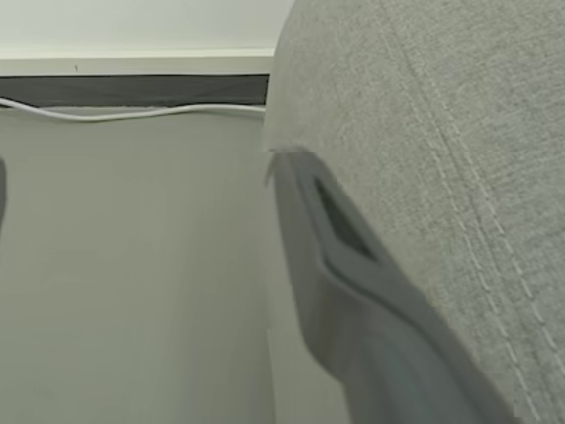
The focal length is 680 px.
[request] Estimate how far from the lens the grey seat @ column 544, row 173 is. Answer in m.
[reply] 0.201 metres
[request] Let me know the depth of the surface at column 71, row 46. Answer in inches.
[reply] 27.1 inches
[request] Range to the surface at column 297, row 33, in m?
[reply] 0.351 metres
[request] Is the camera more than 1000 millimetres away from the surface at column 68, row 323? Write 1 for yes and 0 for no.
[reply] 0
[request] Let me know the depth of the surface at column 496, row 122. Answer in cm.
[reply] 21.9 centimetres
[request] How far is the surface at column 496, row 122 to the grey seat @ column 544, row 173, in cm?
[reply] 2.5 centimetres
